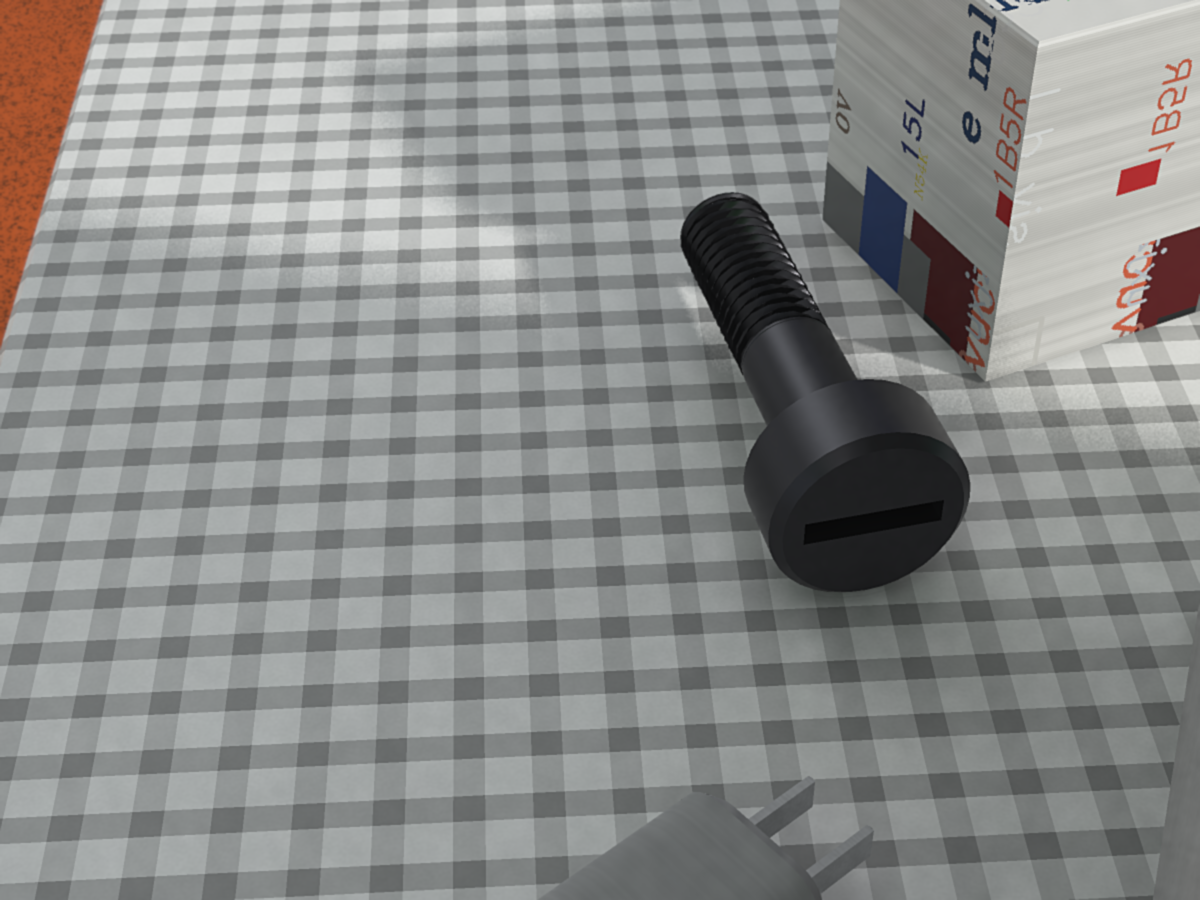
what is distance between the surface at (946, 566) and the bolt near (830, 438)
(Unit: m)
0.044

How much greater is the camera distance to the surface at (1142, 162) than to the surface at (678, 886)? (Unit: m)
0.103

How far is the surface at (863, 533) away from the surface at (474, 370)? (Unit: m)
0.102

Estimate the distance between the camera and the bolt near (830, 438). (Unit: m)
0.333

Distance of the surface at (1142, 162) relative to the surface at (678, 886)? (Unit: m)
0.185

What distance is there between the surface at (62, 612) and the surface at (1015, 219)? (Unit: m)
0.196

